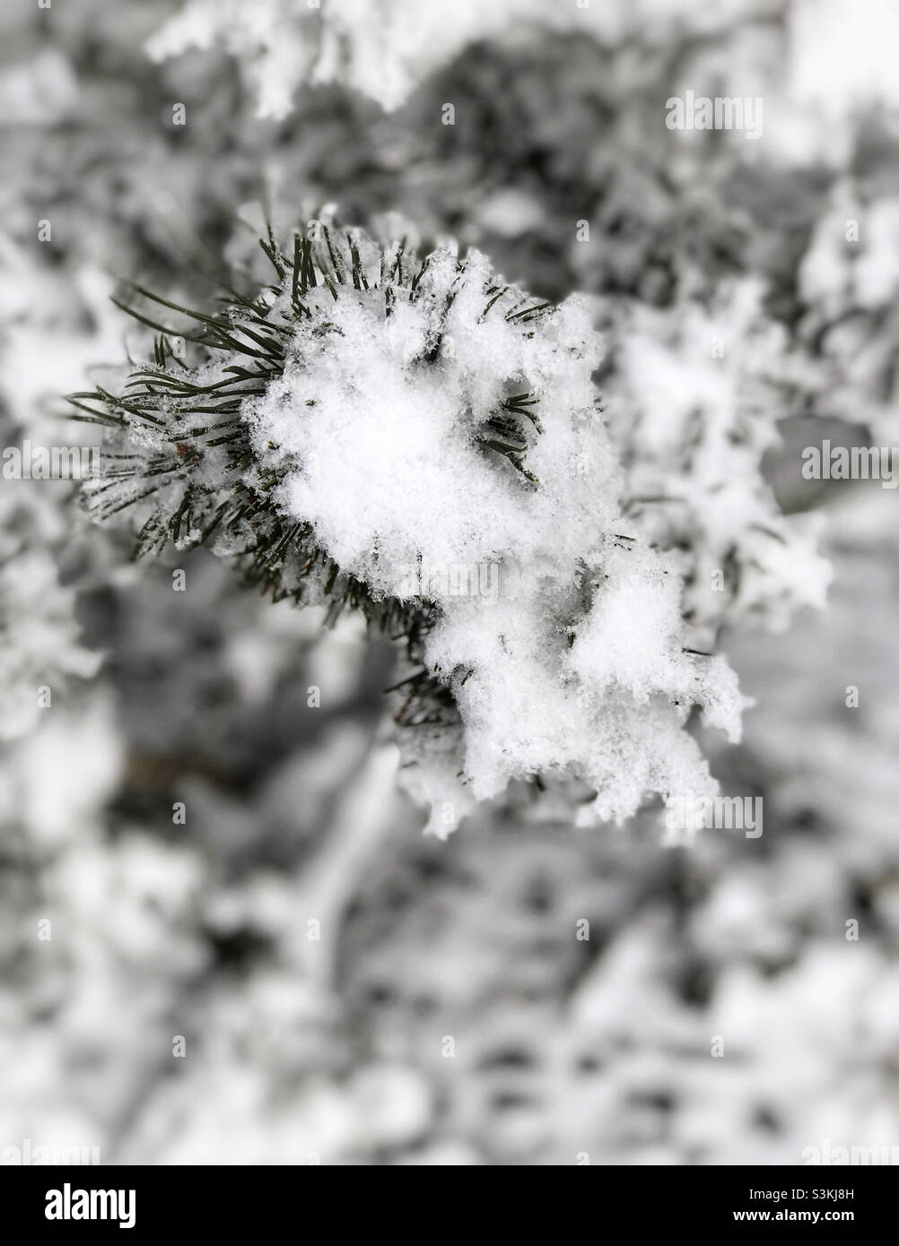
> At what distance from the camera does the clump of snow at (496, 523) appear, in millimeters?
Around 231 millimeters.
